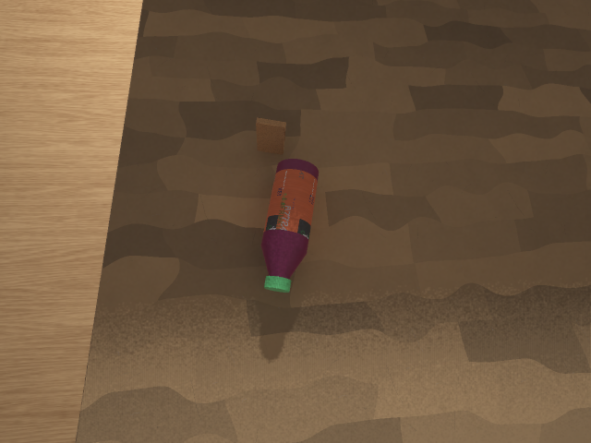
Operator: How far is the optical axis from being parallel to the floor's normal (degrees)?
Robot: 20 deg.
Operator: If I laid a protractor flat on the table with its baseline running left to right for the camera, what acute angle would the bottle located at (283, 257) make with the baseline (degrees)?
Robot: 81 deg.
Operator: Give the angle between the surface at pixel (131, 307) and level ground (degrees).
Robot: 0 deg.
